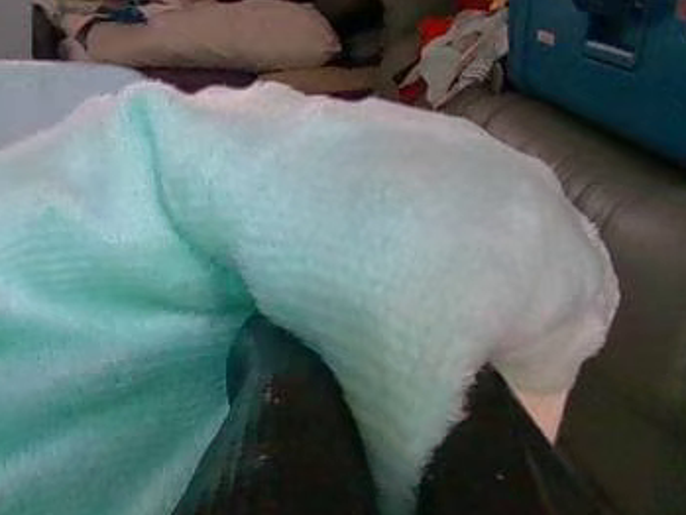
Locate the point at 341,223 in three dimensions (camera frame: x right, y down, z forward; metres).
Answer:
(0.000, -0.003, 0.074)

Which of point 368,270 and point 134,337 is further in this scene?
point 134,337

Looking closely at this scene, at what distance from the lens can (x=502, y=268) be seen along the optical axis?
0.072 meters

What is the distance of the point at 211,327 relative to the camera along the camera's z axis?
0.320 feet

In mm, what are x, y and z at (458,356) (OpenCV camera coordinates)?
(9, 8, 67)

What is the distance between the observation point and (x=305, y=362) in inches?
2.77

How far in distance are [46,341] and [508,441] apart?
62 mm

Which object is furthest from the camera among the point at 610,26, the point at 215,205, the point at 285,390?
the point at 610,26

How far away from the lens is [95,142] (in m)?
0.105

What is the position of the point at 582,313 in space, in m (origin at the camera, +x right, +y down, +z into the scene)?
(0.025, 0.006, 0.085)

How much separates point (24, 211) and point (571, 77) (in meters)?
1.056

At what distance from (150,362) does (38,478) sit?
0.019 m

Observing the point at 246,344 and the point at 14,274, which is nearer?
the point at 246,344

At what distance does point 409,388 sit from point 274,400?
1.1cm

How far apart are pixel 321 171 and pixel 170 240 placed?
0.026 m

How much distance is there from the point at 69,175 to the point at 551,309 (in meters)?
0.064

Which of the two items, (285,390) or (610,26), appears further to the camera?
(610,26)

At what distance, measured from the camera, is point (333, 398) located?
0.066 m

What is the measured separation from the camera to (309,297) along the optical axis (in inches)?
2.91

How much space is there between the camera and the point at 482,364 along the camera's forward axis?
70mm

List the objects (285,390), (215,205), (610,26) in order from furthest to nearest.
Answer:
(610,26) > (215,205) > (285,390)

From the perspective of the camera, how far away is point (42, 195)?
10.3 centimetres

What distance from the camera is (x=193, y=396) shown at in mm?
97
